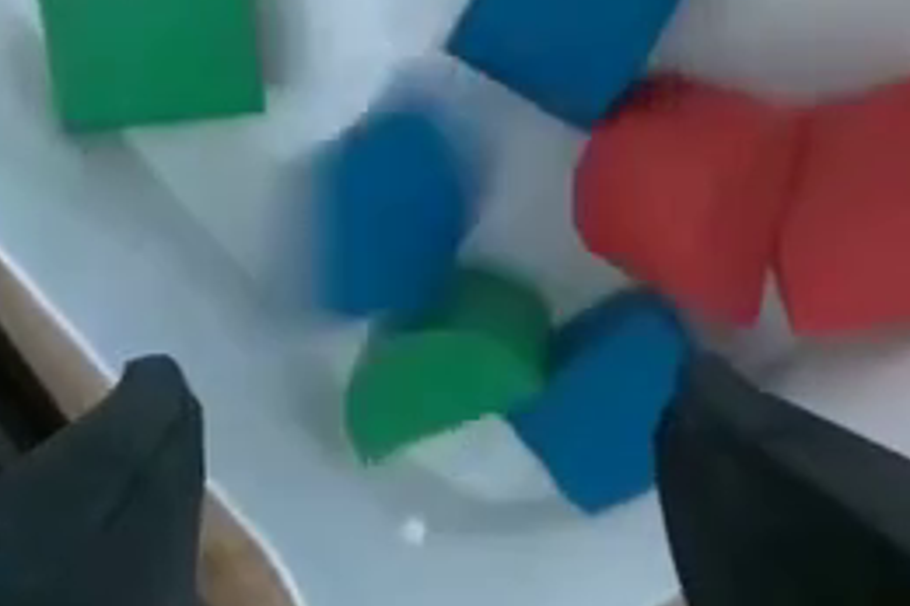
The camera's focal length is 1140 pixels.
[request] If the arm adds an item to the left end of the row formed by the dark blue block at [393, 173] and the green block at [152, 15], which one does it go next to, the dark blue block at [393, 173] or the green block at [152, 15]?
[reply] The green block.
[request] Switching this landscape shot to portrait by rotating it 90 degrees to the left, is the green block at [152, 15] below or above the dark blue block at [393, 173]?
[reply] Below.
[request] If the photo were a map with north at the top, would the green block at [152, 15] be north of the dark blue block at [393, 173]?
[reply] Yes.
